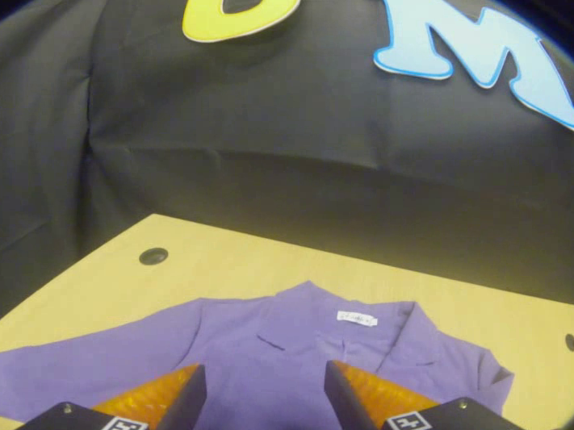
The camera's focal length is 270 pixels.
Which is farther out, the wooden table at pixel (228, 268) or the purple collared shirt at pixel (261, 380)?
the wooden table
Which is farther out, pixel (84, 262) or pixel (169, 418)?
pixel (84, 262)
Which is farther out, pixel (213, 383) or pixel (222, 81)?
pixel (222, 81)
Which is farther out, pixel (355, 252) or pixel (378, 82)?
pixel (355, 252)
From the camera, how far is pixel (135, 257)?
16.2 inches
